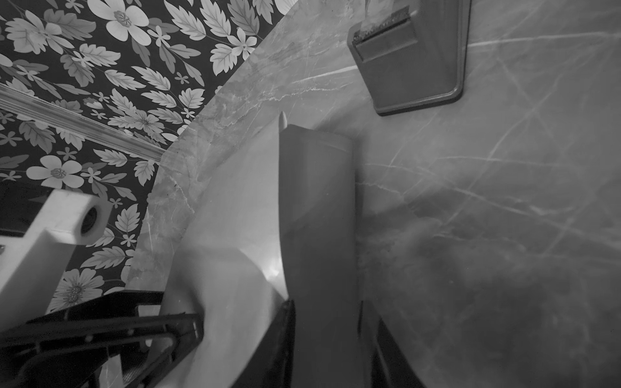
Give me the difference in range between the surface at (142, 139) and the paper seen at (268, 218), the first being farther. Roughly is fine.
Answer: 551 millimetres
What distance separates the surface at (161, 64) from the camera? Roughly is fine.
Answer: 477 millimetres
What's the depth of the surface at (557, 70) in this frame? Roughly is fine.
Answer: 117 millimetres
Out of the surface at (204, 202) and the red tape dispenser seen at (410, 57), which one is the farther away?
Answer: the surface at (204, 202)
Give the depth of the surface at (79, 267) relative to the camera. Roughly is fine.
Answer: 515 millimetres
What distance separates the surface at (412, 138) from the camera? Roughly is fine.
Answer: 158 millimetres
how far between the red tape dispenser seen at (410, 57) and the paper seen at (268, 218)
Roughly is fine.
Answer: 115 millimetres
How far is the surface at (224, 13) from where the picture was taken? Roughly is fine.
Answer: 406 millimetres
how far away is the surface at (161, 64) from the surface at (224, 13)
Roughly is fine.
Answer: 193 millimetres
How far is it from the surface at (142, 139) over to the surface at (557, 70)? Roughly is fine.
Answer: 880 millimetres
